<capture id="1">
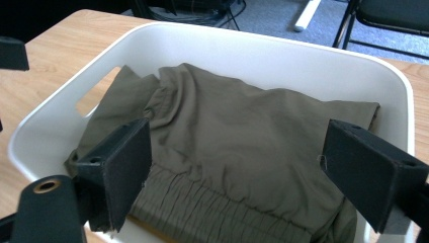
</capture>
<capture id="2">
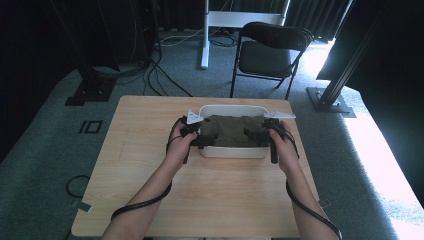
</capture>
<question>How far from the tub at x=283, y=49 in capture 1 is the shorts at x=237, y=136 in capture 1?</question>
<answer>roughly 97mm</answer>
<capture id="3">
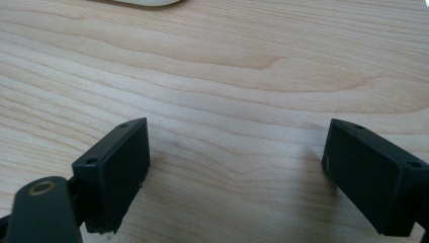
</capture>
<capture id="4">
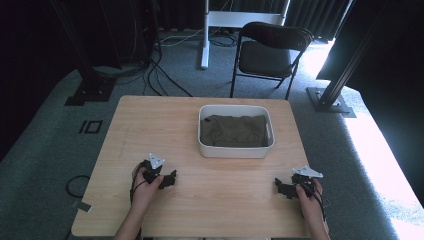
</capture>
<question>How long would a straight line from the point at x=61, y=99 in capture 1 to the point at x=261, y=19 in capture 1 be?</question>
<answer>roughly 1562mm</answer>
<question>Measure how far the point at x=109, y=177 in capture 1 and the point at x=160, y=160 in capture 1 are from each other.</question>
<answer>roughly 141mm</answer>
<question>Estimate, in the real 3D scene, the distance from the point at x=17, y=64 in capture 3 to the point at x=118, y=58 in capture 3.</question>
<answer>roughly 60mm</answer>
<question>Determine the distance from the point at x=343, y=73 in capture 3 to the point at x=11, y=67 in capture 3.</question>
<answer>roughly 194mm</answer>
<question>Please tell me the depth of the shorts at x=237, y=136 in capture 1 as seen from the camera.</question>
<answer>roughly 234mm</answer>
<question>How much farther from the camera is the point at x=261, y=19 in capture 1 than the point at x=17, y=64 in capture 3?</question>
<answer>1393mm</answer>
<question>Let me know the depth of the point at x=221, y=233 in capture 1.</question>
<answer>roughly 165mm</answer>
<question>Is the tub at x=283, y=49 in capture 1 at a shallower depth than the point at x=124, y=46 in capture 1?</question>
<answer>yes</answer>
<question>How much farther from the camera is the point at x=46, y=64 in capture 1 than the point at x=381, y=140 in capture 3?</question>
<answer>347mm</answer>
